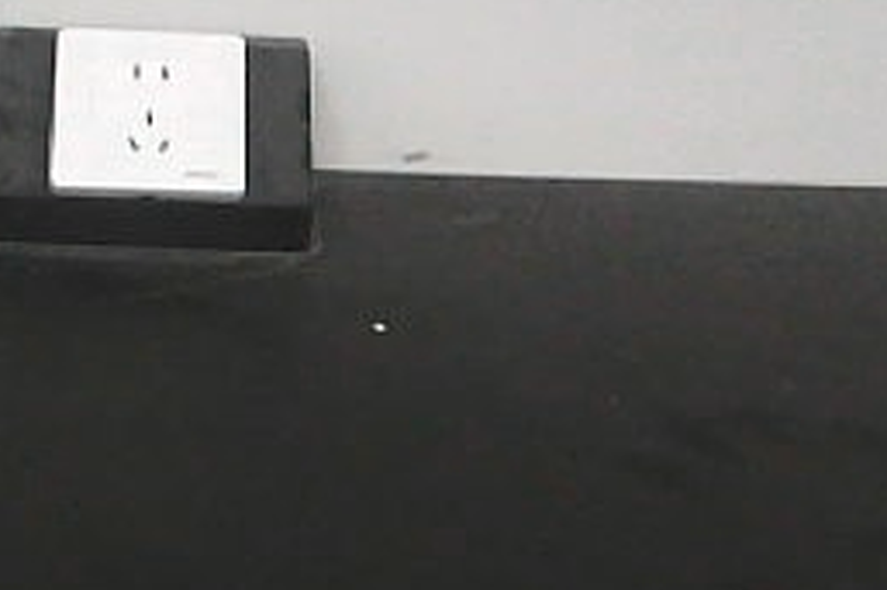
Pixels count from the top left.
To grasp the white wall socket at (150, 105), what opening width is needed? About 9 centimetres.
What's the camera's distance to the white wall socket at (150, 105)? Looks like 77 centimetres.
